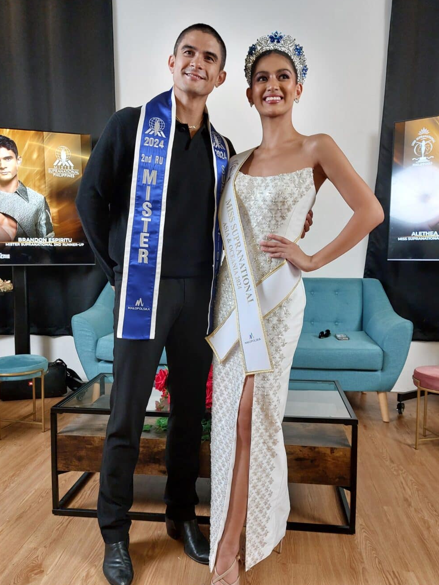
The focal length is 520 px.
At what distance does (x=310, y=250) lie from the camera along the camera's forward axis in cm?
377

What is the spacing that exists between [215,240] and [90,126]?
2.51m

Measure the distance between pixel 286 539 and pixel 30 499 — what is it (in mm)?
1045

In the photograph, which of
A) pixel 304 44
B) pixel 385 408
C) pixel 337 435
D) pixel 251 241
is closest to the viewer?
pixel 251 241

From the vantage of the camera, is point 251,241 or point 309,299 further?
point 309,299

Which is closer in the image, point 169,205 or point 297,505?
point 169,205

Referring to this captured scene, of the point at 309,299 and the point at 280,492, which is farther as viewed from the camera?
the point at 309,299

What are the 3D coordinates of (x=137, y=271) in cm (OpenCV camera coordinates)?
(-24, -6, 155)

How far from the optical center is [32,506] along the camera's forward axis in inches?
80.3

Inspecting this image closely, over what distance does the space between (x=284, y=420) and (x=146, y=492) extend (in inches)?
28.1

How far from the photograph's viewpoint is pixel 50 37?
12.0 ft

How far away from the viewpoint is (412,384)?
376cm

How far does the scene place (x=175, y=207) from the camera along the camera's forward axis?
1.60 m

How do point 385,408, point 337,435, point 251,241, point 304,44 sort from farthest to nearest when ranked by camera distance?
point 304,44 → point 385,408 → point 337,435 → point 251,241

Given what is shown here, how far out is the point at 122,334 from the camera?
1.55m

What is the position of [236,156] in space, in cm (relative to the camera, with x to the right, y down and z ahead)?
(6, -44, 169)

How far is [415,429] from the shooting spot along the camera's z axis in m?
2.95

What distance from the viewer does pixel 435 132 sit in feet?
10.5

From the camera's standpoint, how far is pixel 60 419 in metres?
2.98

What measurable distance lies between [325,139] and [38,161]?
94.7 inches

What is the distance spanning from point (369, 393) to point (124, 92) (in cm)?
285

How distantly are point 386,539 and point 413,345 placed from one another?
208 centimetres

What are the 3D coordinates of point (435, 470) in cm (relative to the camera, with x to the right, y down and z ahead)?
(101, 83, 240)
